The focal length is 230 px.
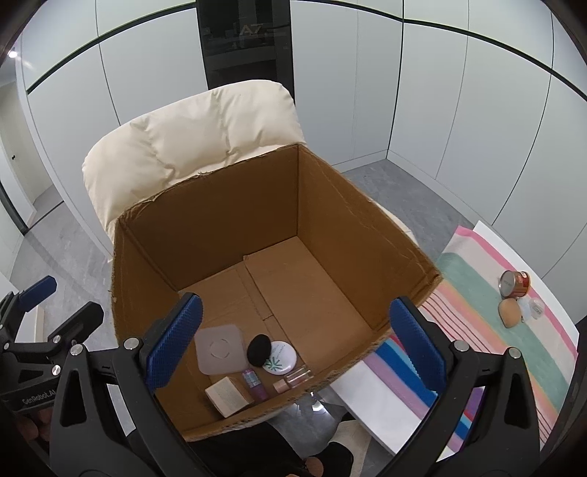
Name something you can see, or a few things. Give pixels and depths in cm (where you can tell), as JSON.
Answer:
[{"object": "small clear container", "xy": [534, 306]}, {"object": "open cardboard box", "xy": [330, 206], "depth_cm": 32.2}, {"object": "striped cloth", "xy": [488, 330]}, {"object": "black puff", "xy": [259, 350], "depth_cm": 29.2}, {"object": "cream armchair", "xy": [191, 136], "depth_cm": 41.2}, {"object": "beige sponge", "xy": [510, 312]}]

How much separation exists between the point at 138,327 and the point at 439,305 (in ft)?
1.44

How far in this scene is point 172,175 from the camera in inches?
16.76

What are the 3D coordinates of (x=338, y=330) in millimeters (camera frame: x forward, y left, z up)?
(346, -72, -166)

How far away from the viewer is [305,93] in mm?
903

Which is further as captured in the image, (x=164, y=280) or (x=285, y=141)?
(x=285, y=141)

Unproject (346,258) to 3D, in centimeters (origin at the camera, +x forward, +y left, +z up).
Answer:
(34.0, -8.0, -4.2)

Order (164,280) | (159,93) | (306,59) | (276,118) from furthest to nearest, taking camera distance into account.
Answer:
(306,59)
(159,93)
(276,118)
(164,280)

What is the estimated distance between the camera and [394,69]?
3.261ft

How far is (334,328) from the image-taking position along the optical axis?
348 millimetres

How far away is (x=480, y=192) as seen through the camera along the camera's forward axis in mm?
915

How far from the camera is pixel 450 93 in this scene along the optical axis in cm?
81.4

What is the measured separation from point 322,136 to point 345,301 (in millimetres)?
972

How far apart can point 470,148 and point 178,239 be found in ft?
4.34

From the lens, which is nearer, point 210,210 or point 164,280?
point 210,210

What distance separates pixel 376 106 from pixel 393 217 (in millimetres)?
1107

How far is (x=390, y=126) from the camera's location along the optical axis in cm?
130.5

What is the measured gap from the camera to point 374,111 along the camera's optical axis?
1.16 m
